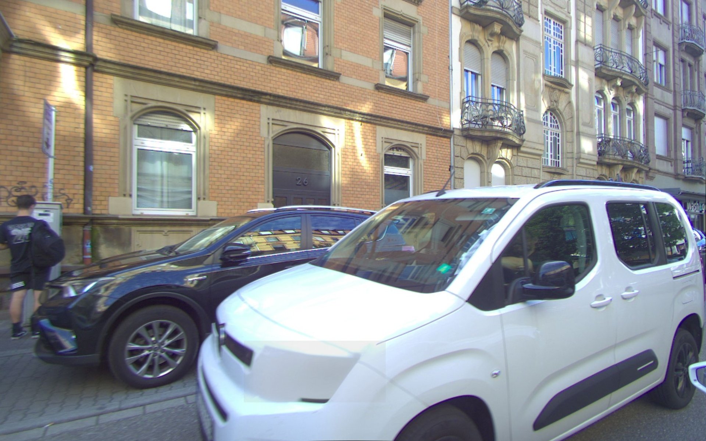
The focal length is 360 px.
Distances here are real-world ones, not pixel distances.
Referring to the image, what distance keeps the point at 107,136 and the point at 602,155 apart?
16.8 meters

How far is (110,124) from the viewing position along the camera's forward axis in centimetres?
638

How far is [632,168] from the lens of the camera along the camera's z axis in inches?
648

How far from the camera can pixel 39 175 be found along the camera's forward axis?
5804mm

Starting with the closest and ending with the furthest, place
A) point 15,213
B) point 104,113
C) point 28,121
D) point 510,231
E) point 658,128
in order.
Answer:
point 510,231
point 15,213
point 28,121
point 104,113
point 658,128

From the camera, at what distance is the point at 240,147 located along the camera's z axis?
299 inches

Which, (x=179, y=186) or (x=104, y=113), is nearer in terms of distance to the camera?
(x=104, y=113)

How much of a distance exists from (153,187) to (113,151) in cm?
104

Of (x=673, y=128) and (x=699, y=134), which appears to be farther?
(x=699, y=134)

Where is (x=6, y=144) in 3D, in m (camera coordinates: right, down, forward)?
(-5.40, -1.17, 5.59)

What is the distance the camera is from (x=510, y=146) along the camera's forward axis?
40.2 feet

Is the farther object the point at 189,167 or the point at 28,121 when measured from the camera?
the point at 189,167

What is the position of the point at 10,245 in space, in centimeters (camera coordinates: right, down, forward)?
(-443, 28, 464)

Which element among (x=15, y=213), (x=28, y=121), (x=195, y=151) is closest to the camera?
(x=15, y=213)

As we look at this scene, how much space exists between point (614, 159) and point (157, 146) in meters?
16.9

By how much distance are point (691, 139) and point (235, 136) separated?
25897mm

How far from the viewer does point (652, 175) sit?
18.2m

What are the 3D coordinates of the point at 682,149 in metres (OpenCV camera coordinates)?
(19.09, -4.12, 21.16)

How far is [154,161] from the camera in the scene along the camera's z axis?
23.8 feet

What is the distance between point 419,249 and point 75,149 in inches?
235

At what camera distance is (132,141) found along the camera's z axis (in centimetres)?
677

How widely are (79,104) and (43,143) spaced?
913mm

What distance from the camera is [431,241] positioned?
3777mm
